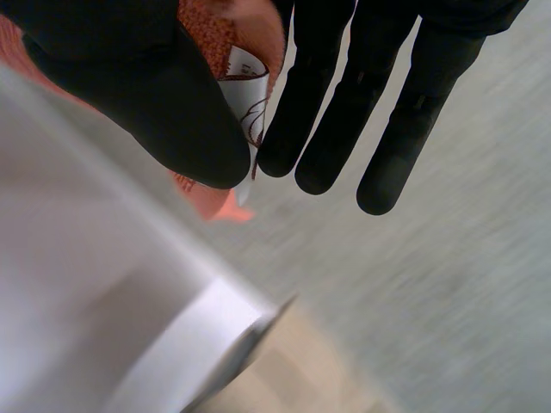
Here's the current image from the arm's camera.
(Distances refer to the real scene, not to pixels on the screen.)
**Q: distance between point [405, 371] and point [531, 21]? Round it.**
25 in.

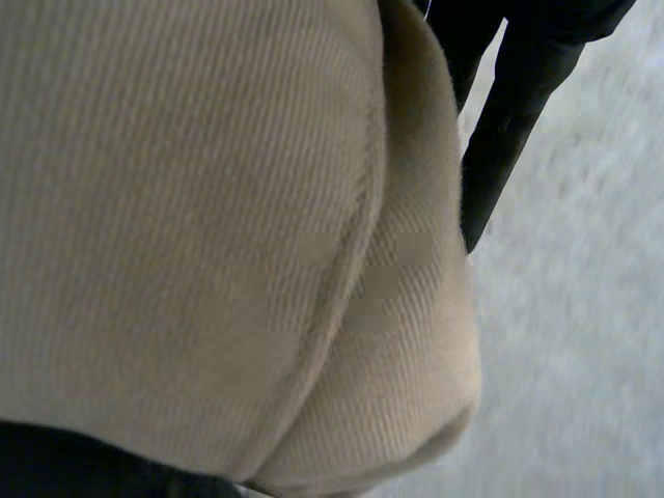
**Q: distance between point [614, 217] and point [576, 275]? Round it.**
4 in.

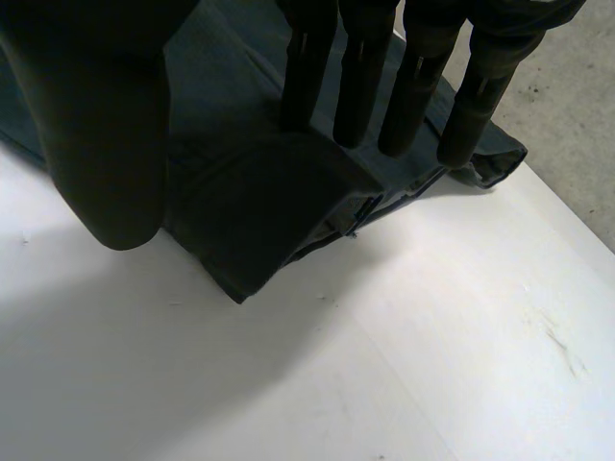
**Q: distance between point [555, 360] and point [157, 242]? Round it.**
10 in.

